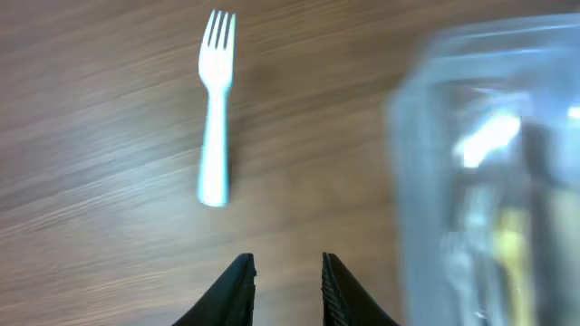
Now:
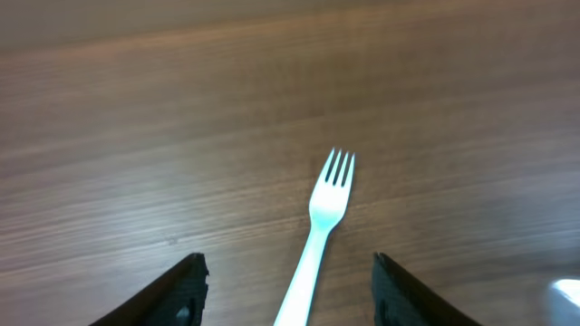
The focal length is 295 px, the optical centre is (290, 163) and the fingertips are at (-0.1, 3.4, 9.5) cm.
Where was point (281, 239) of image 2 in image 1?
[198, 88]
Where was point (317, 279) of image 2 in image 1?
[227, 134]
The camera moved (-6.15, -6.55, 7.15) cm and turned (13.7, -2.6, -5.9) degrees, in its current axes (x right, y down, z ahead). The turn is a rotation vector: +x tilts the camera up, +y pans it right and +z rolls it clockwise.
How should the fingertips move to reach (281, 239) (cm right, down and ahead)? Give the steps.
In image 1: (198, 88)
Lens distortion: small
With the camera's turn undone = (198, 88) rotated by (-13.7, 2.6, 5.9) degrees = (220, 153)
Shift in y = 153 − 239 = -86 px
Pixels from centre = 153 − 163 = -10 px
Depth = (focal length × move down − pixels from centre × move ahead) ÷ shift = (295 × (-6.55) − (-10) × 7.15) ÷ (-86) = (-1932.25 − (-71.5)) ÷ (-86) = -1860.75 ÷ (-86) = 21.6 cm
Right of the camera = (x − centre x) × depth ÷ focal length = (281 − 290) × 21.6 ÷ 295 = -0.7 cm
Down from the camera = (y − centre y) × depth ÷ focal length = (239 − 163) × 21.6 ÷ 295 = 5.6 cm
Offset = (right, down, depth) − fingertips = (-0.7, 5.6, 21.6) − (-0.1, 3.4, 9.5) = (-0.6, 2.2, 12.1) cm
Between the fingers? no
